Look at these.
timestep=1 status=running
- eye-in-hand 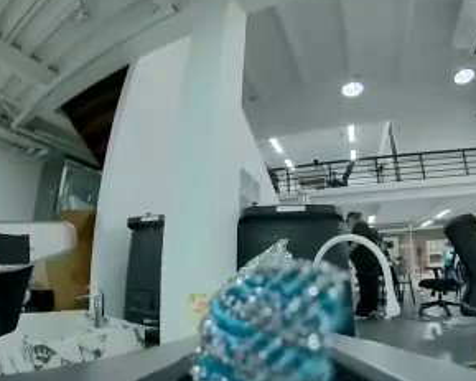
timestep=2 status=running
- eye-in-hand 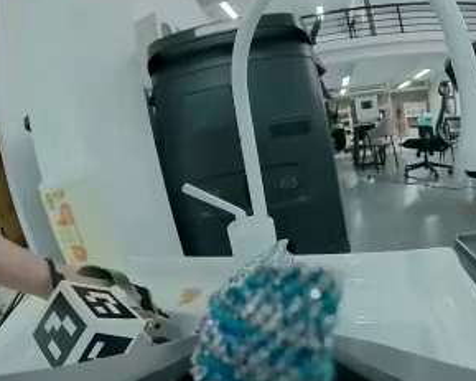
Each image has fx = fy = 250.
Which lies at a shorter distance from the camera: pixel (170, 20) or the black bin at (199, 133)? the black bin at (199, 133)
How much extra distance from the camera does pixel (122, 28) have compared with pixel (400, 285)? approx. 0.37 metres
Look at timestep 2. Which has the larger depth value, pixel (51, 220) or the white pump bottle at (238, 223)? pixel (51, 220)
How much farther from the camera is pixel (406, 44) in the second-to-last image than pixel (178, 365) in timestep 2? 4.03 metres
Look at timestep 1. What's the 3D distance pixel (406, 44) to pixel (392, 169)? approx. 3.03 metres
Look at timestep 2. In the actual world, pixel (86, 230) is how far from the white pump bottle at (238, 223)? approx. 0.28 metres
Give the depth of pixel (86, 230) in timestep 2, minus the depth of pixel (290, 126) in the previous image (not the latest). -6.03 metres
